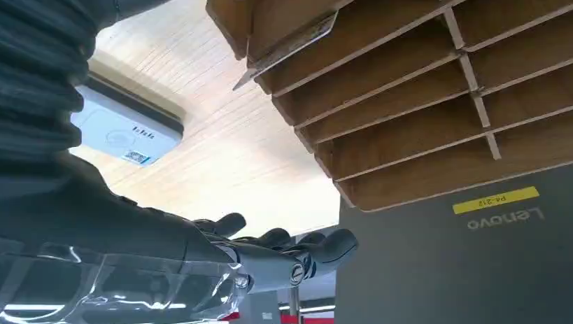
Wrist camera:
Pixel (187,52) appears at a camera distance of 26.9 centimeters.
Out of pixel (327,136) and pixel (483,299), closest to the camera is pixel (327,136).
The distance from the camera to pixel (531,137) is 18.6 centimeters.
